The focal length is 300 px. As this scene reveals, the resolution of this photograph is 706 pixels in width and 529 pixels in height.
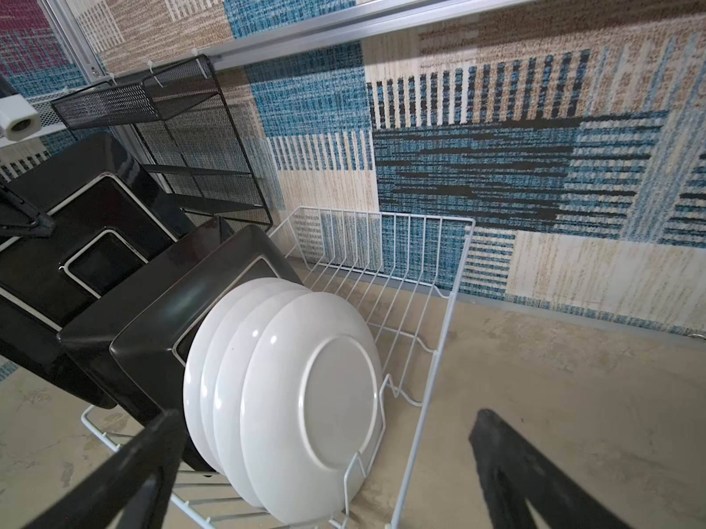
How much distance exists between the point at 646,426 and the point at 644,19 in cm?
37.3

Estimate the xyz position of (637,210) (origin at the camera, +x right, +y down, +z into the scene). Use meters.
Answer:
(0.333, -0.060, 0.379)

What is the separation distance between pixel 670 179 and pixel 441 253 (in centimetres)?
26.9

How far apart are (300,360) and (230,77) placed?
487 millimetres

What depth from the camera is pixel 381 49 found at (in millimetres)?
389

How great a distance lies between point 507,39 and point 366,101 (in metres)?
0.179

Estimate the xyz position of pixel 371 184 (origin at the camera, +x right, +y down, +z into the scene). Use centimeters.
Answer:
(2.9, -12.9, 51.2)

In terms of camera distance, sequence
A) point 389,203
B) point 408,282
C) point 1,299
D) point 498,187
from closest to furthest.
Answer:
point 1,299 → point 498,187 → point 389,203 → point 408,282

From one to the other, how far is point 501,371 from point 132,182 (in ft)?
1.646

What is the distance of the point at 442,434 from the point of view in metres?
0.355

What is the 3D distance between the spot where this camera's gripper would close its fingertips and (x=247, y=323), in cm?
19.7

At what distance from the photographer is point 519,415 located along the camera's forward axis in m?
0.361

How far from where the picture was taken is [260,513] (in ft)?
1.030

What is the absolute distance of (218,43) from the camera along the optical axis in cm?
47.1

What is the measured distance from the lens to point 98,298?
0.991ft

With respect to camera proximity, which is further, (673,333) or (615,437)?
(673,333)

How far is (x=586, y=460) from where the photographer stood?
320mm

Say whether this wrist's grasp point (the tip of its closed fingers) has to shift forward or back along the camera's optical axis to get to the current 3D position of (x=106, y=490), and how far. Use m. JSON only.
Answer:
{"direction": "back", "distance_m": 0.034}

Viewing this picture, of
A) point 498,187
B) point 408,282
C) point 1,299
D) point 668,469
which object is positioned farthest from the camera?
point 408,282

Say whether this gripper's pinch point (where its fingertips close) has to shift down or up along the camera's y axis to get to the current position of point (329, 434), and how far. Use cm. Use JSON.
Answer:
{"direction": "down", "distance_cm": 9.4}

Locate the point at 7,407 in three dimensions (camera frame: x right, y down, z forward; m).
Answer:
(-0.592, 0.230, 0.463)

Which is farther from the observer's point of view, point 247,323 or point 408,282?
point 408,282

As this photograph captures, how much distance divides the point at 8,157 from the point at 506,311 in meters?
0.950

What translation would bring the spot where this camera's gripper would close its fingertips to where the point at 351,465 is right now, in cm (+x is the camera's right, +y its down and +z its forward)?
(0.7, 12.5, 18.4)

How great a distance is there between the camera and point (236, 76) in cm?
49.6

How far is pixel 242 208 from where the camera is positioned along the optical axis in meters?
0.608

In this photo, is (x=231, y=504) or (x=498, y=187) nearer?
(x=231, y=504)
